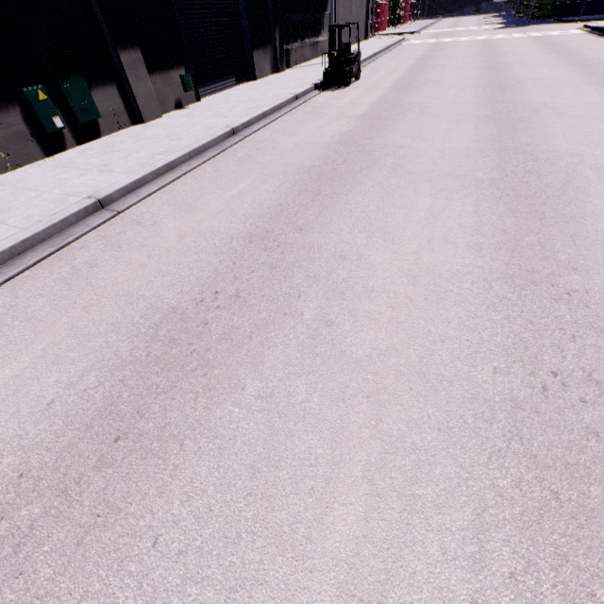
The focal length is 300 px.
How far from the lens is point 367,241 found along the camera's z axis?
15.2ft

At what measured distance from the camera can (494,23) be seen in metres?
42.3

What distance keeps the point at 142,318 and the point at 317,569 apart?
3138 millimetres

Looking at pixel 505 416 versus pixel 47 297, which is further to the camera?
pixel 47 297

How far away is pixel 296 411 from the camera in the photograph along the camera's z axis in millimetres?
2711

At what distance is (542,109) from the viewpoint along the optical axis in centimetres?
914

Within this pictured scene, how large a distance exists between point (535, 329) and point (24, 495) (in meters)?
4.87

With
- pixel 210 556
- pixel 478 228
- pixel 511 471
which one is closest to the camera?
pixel 210 556

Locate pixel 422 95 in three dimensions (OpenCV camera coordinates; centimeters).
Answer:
(469, -804, 1178)

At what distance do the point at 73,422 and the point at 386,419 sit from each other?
2856mm

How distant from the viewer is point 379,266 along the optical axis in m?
4.15

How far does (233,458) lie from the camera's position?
2461 millimetres

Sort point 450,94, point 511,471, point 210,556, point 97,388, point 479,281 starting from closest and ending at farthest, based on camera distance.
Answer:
1. point 210,556
2. point 511,471
3. point 97,388
4. point 479,281
5. point 450,94

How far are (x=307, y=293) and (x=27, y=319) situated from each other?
3.61 meters

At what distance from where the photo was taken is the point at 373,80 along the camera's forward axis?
15.1 meters

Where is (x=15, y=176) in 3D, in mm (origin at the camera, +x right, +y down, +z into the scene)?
(-6928, -3025, 7305)

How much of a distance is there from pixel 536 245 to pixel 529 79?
1331 centimetres

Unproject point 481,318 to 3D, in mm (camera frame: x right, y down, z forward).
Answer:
(1993, 183, 3348)

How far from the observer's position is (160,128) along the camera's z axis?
981 centimetres

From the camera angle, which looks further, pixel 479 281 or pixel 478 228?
pixel 478 228

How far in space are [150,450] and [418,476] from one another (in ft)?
7.14

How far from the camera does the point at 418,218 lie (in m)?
5.02

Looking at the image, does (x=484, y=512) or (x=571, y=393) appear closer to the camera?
(x=484, y=512)
